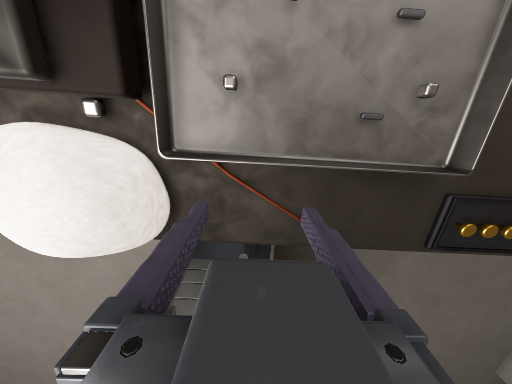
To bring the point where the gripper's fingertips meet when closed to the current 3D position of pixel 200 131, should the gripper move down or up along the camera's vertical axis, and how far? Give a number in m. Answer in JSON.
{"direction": "up", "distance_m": 0.115}

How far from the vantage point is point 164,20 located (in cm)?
25.7

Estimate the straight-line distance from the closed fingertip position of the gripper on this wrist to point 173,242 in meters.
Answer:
0.078

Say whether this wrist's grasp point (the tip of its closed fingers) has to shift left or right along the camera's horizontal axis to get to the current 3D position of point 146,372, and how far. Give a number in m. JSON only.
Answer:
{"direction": "left", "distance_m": 0.024}

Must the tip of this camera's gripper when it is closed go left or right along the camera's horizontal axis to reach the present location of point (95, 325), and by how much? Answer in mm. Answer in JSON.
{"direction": "left", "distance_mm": 49}

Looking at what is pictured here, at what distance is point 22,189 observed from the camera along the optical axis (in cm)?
32.9

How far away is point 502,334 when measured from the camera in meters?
1.532

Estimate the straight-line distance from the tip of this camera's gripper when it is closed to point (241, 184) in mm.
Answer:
178

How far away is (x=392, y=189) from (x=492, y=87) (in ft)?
0.613

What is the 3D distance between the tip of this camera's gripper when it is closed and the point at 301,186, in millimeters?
203

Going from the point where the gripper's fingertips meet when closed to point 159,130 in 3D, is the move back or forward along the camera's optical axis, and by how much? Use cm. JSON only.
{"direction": "forward", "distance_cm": 10.0}

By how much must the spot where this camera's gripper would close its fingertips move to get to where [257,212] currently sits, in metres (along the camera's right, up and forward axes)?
(0.003, -0.021, 0.200)

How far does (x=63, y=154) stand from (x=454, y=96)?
2.066 feet

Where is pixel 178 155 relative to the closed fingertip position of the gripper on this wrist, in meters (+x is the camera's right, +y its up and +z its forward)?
(-0.117, 0.074, 0.121)

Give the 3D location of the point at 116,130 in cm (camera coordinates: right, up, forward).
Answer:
(-22.9, 10.1, 31.4)

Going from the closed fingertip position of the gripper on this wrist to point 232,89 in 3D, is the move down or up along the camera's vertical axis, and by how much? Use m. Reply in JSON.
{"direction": "up", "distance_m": 0.163}

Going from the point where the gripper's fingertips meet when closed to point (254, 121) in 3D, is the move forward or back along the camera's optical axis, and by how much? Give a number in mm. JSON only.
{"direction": "forward", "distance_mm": 134}

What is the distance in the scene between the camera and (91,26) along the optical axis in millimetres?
219

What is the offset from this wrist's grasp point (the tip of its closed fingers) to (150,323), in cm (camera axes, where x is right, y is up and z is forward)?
(-2.9, -1.8, -11.5)

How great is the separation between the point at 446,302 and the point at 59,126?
7.340 ft
